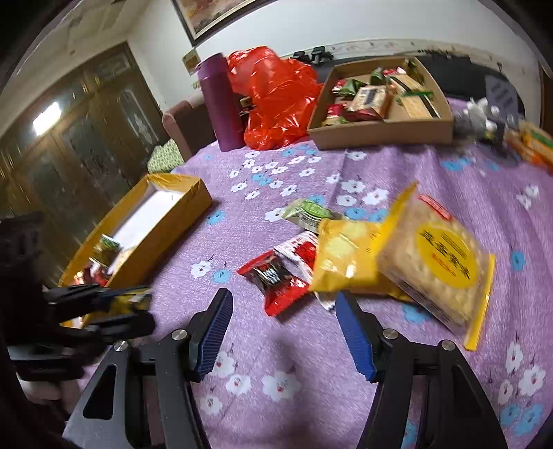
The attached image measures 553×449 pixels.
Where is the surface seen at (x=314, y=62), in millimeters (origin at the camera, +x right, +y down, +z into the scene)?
(235, -1265, 1143)

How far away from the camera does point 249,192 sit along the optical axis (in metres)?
0.284

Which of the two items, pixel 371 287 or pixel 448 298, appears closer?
pixel 448 298

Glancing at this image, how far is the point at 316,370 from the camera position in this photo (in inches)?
4.59

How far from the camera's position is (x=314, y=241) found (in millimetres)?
178

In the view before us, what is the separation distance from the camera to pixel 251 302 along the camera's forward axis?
16.8 centimetres

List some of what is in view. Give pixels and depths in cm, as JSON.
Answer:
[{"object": "red candy packet", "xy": [277, 279], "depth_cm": 15.8}, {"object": "yellow packet", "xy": [345, 252], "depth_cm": 14.0}, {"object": "red-white packet", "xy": [300, 247], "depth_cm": 17.3}, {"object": "cardboard tray", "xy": [380, 133], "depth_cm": 22.7}, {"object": "purple bottle", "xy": [221, 103], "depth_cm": 36.2}, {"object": "red plastic bag", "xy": [277, 100], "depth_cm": 32.3}]

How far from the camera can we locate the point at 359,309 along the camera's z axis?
0.093 metres

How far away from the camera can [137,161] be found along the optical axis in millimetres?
2486

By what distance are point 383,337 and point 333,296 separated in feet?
0.236

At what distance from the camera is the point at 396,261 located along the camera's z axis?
10.6 centimetres

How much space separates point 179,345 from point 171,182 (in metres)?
0.351

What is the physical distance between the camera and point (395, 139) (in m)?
0.225

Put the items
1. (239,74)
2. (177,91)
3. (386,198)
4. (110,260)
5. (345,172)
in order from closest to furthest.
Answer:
(386,198) → (345,172) → (110,260) → (239,74) → (177,91)

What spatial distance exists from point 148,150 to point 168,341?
3.474 m

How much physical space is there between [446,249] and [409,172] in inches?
5.25

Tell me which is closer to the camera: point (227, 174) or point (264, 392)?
point (264, 392)

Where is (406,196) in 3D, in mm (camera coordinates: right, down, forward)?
(87, -29, 128)
